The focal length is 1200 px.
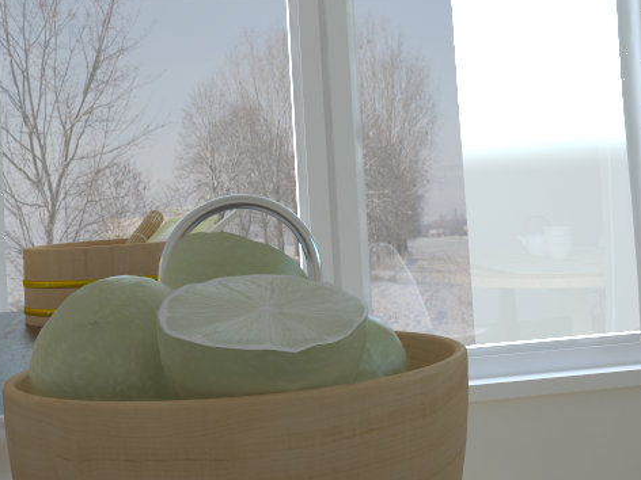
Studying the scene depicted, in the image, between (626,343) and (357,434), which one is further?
(626,343)

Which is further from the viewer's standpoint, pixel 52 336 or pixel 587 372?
pixel 587 372

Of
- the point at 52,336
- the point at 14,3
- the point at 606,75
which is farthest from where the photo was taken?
the point at 606,75

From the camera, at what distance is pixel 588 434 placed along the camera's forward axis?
150 inches

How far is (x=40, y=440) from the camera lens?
0.49 metres

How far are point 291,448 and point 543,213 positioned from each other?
349 centimetres

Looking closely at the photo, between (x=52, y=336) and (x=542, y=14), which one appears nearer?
(x=52, y=336)

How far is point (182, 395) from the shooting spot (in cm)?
48

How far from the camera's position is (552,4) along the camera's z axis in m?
3.86

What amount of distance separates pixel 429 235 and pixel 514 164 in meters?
0.36

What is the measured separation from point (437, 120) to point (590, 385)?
944mm

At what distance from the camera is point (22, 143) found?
144 inches

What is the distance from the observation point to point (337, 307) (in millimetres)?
499

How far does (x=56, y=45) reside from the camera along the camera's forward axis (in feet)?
12.0

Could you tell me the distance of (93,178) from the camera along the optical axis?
145 inches

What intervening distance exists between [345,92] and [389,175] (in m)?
0.30

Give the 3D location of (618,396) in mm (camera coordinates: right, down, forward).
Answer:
(933, 486, 3829)

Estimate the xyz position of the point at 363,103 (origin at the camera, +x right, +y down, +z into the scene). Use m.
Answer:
(0.13, -0.43, 3.79)

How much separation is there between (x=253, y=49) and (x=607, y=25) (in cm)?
118

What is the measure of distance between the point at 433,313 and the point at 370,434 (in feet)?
11.1

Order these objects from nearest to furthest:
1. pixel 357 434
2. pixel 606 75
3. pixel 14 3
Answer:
pixel 357 434, pixel 14 3, pixel 606 75

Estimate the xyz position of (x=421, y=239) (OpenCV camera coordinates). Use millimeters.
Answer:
(320, -3, 3827)

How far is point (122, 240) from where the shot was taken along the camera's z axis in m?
2.53
